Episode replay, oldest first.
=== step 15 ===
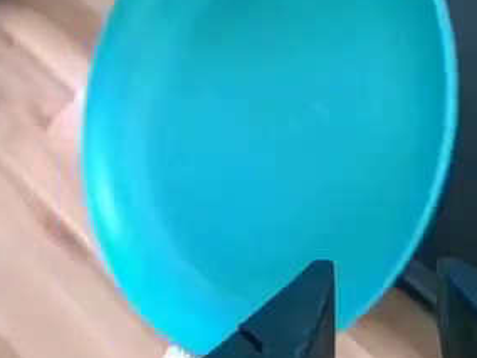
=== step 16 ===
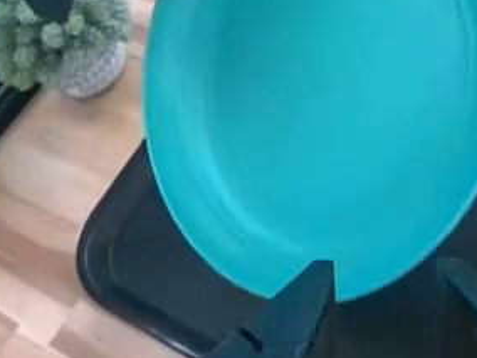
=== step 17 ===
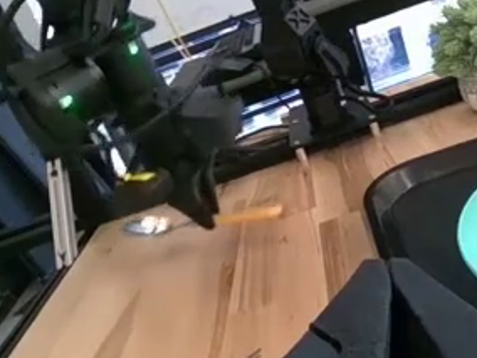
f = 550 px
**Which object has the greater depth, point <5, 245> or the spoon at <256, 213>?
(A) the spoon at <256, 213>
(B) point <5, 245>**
B

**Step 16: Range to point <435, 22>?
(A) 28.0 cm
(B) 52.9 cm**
A

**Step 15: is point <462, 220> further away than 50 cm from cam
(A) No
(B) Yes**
A

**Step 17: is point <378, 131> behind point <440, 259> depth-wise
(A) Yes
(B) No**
A

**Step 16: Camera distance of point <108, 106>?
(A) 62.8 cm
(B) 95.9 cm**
A

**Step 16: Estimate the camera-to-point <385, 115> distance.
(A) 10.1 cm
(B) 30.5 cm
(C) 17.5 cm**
B

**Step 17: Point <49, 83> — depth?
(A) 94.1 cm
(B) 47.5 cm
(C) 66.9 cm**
B

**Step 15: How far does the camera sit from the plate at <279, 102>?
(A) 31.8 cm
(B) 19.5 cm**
A

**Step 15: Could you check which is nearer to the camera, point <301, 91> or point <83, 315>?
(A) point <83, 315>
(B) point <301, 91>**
B

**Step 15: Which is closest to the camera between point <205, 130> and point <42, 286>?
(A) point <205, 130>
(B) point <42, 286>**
A

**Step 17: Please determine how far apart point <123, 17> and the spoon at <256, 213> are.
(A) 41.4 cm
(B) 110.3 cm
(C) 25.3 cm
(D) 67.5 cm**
C

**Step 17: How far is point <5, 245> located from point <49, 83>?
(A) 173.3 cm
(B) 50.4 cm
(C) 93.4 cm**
B

